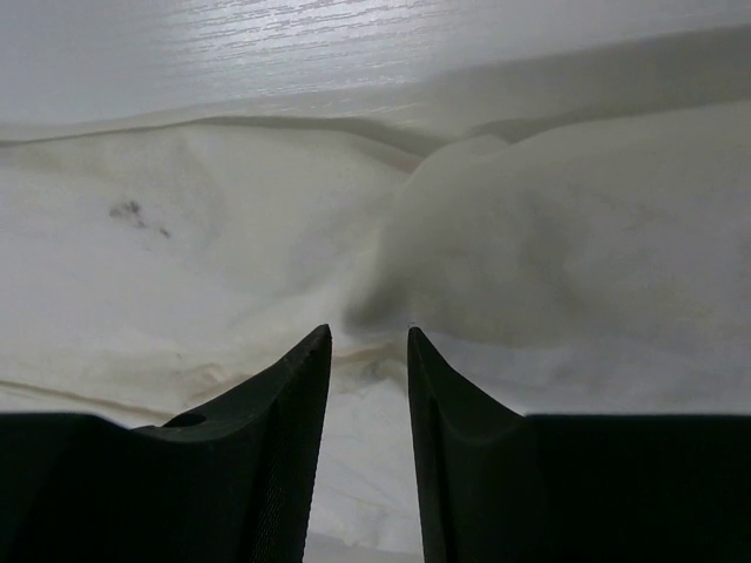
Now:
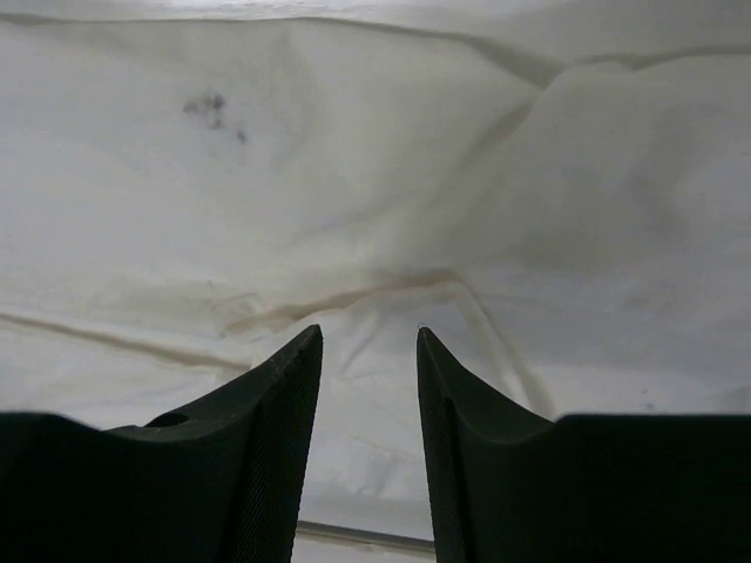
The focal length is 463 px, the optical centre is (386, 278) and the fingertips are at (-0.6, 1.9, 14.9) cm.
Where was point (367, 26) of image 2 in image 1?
[251, 125]
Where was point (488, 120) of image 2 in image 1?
[375, 202]
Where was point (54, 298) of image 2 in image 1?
[54, 373]
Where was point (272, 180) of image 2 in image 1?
[198, 268]
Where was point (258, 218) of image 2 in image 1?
[196, 301]
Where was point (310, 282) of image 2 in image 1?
[256, 353]
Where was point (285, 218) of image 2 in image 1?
[218, 301]
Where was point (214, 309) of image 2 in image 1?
[180, 380]
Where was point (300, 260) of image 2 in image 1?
[242, 336]
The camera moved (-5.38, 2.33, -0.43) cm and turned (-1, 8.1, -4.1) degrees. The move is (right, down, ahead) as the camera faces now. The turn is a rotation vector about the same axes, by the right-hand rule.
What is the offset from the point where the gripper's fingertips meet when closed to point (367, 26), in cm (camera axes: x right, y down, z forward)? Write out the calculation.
Match in image 1: (251, 125)
Lens distortion: small
With the camera's turn undone = (251, 125) rotated by (1, -8.1, 4.1) degrees = (188, 95)
Shift in x = 188 - 367 = -179 px
Pixels from centre = 188 - 386 = -198 px
Depth = (focal length * move right - pixels from centre * move ahead) / shift = (463 * (-5.38) - (-198) * (-0.43)) / (-179) = (-2490.94 - 85.14) / (-179) = -2576.08 / (-179) = 14.4 cm
Right of the camera = (x - centre x) * depth / focal length = (367 - 386) * 14.4 / 463 = -0.6 cm
Down from the camera = (y - centre y) * depth / focal length = (26 - 278) * 14.4 / 463 = -7.8 cm
Offset = (right, down, depth) - fingertips = (-0.6, -7.8, 14.4) - (-0.6, 1.9, 14.9) = (0.0, -9.7, -0.5) cm
Between the fingers? no
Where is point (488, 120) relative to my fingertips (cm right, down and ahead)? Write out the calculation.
Match in image 1: (375, 202)
Lens distortion: small
With the camera's turn undone = (375, 202) rotated by (1, -8.1, 4.1) degrees = (315, 190)
Shift in x = 315 - 488 = -173 px
Pixels from centre = 315 - 386 = -71 px
Depth = (focal length * move right - pixels from centre * move ahead) / shift = (463 * (-5.38) - (-71) * (-0.43)) / (-173) = (-2490.94 - 30.53) / (-173) = -2521.47 / (-173) = 14.6 cm
Right of the camera = (x - centre x) * depth / focal length = (488 - 386) * 14.6 / 463 = 3.2 cm
Down from the camera = (y - centre y) * depth / focal length = (120 - 278) * 14.6 / 463 = -5.0 cm
Offset = (right, down, depth) - fingertips = (3.2, -5.0, 14.6) - (-0.6, 1.9, 14.9) = (3.8, -6.9, -0.3) cm
Between the fingers? no
